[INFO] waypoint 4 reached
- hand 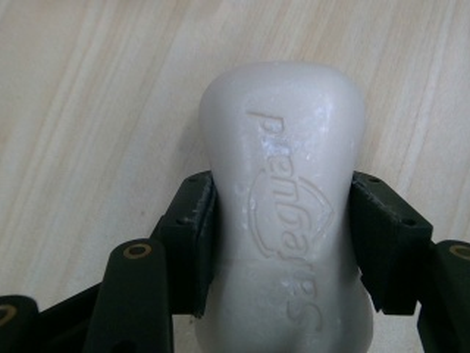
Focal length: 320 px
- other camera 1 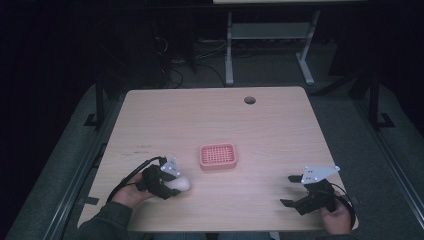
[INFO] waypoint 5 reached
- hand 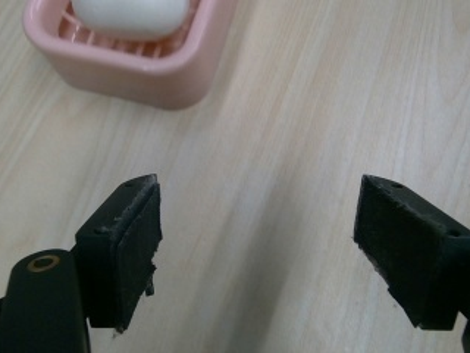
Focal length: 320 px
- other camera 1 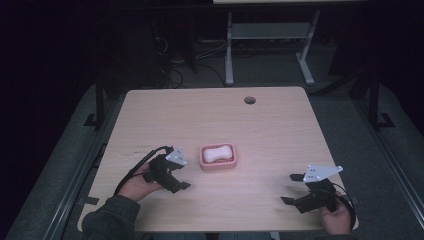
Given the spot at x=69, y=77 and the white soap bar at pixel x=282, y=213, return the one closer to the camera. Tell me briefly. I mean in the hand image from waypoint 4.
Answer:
The white soap bar at pixel x=282, y=213 is in front.
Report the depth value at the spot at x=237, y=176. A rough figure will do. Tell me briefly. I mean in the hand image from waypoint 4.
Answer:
3 inches, roughly.
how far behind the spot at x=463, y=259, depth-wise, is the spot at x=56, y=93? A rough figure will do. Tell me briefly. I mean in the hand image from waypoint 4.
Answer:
It's 3 inches farther away.
